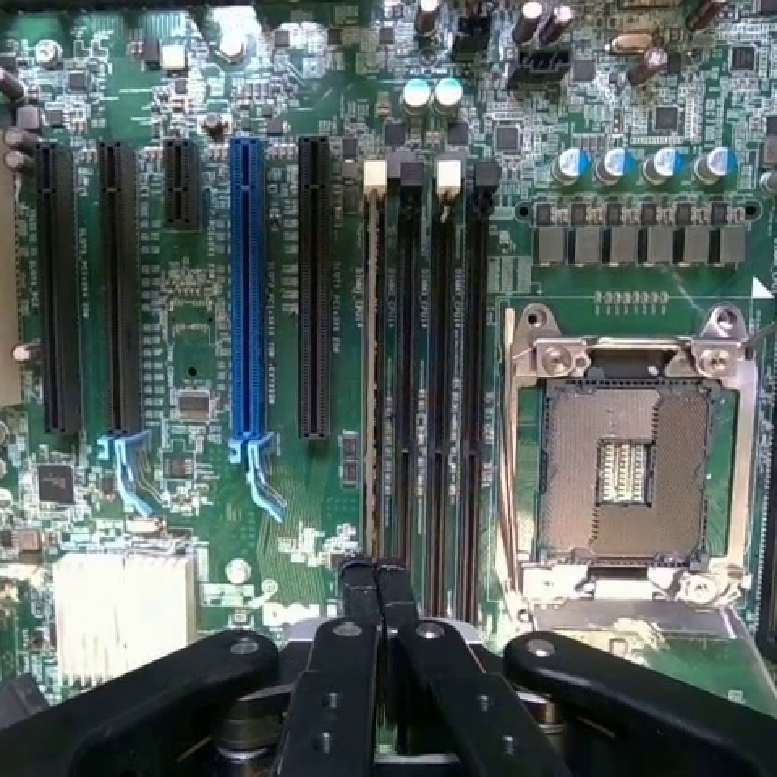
**Question:** width of the processor socket in mm?
**Answer:** 78 millimeters

**Question:** What's the depth of the ram in this frame in mm?
**Answer:** 196 millimeters

